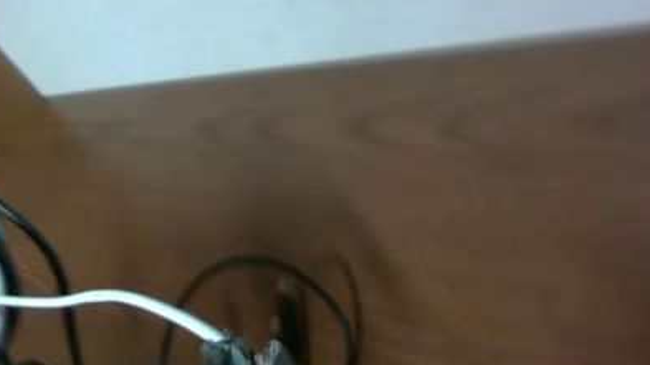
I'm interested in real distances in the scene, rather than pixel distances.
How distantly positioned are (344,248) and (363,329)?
7.5 centimetres

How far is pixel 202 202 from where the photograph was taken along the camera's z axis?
541 mm

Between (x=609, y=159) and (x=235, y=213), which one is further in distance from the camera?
(x=235, y=213)

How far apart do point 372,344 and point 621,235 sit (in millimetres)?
165

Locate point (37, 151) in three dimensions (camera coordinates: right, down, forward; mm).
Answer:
(-461, -52, 802)

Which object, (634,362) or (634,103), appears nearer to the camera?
(634,362)

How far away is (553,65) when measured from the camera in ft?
1.576

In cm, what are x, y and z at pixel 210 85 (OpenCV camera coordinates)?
(-15.3, -13.0, 70.7)

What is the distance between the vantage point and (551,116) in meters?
0.443

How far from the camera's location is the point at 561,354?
319 mm

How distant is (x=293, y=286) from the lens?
1.384 ft

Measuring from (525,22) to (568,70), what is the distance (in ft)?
0.207

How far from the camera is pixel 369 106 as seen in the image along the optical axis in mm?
540

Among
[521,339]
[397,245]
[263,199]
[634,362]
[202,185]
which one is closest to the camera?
[634,362]

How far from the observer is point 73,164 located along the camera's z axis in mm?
718

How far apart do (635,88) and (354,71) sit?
0.840 feet

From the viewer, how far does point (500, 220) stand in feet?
1.297

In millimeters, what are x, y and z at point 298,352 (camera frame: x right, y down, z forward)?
(-20, 121, 378)

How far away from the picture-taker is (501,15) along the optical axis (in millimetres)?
507

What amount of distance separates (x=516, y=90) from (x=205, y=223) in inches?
11.79

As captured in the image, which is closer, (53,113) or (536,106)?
(536,106)

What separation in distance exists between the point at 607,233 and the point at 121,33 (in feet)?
2.083

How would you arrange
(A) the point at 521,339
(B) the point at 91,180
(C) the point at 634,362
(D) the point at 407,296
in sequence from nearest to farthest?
(C) the point at 634,362 < (A) the point at 521,339 < (D) the point at 407,296 < (B) the point at 91,180
